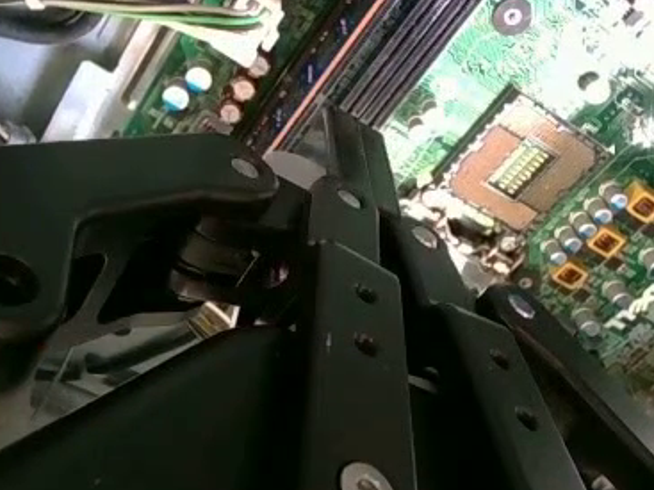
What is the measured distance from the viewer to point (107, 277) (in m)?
0.097

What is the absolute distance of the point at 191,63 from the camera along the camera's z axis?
211 millimetres

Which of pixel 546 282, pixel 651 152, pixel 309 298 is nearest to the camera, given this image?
pixel 309 298

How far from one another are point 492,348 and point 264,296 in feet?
0.115

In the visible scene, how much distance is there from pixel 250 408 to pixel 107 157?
0.132ft

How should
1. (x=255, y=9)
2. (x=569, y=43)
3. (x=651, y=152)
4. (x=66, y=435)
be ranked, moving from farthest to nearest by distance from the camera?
(x=651, y=152) → (x=569, y=43) → (x=255, y=9) → (x=66, y=435)

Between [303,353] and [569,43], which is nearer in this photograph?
[303,353]

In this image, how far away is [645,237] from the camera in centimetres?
26.2

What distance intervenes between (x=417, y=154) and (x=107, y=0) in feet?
0.394

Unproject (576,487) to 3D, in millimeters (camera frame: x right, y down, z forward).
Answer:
(26, 26, 78)

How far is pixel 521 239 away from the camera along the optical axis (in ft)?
0.847

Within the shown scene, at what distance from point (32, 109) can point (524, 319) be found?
186 millimetres

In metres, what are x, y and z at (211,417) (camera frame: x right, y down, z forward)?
(-0.012, 0.018, 0.074)

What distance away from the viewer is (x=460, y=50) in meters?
0.214

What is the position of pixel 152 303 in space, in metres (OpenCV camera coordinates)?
(-0.026, 0.009, 0.104)

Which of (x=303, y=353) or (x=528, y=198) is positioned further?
(x=528, y=198)

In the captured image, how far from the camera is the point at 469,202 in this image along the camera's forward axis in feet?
0.808

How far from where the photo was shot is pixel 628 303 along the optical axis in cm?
27.1

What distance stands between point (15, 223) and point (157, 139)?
0.111 ft

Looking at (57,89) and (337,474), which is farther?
(57,89)

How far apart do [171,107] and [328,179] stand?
0.108 m

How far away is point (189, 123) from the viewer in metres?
0.224

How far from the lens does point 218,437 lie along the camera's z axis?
7.2 centimetres
